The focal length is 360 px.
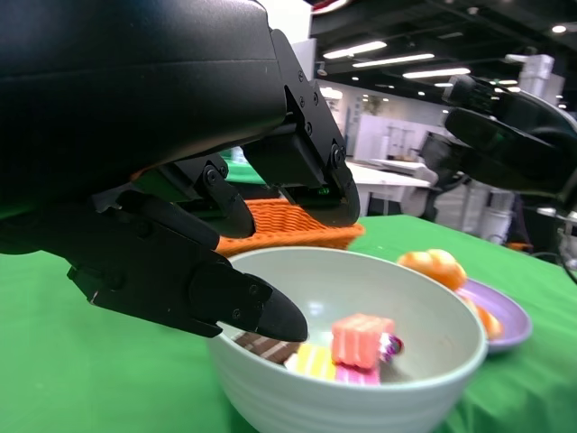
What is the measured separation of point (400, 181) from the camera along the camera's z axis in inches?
56.63

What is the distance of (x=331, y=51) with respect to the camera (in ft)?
20.920

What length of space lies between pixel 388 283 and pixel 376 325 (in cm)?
5.0

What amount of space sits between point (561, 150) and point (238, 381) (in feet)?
1.025

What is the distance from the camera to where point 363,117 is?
6.320 metres

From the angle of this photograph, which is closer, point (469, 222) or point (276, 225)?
point (276, 225)

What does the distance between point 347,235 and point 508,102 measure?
0.225 meters

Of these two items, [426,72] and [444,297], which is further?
[426,72]

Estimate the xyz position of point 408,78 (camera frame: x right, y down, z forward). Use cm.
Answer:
(208.4, -253.5, 635.9)

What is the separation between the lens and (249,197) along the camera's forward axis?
3.528 feet

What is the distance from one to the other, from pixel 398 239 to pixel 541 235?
2.609m

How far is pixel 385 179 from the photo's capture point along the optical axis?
56.90 inches

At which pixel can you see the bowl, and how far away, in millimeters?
(361, 406), 165 millimeters

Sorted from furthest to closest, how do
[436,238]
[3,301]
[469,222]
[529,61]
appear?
[469,222] > [529,61] > [436,238] > [3,301]

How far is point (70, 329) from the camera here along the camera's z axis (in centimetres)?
33.6

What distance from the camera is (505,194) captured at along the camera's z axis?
2.508 m

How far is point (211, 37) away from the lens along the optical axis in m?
0.081

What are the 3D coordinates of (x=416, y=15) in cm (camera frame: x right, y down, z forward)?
(196.7, -325.6, 561.8)
